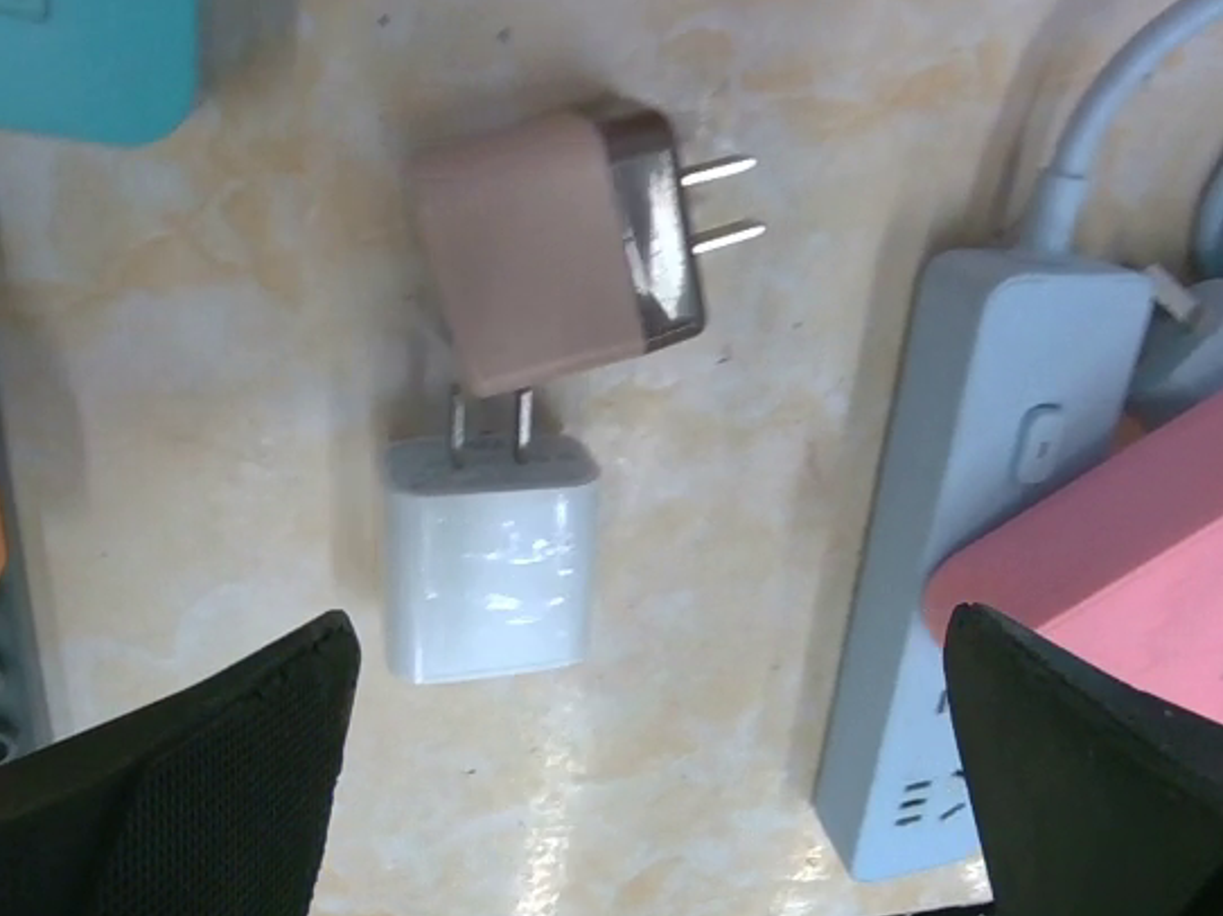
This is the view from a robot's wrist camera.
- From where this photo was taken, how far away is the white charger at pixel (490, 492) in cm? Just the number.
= 17.8
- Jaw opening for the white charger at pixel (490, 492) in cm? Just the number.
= 4.0
